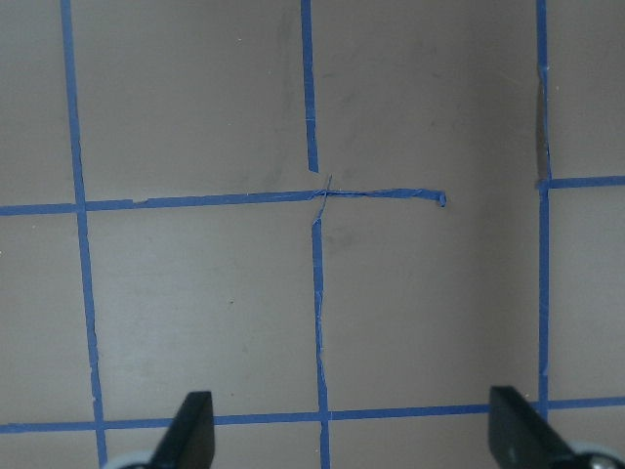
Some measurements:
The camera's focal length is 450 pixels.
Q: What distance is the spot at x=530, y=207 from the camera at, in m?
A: 0.468 m
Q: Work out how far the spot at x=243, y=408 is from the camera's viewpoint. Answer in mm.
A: 490 mm
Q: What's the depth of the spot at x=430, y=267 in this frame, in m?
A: 0.475 m
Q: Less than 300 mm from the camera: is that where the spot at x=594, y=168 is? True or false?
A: false
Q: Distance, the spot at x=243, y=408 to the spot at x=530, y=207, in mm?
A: 371 mm
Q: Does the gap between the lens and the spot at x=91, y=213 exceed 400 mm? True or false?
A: true
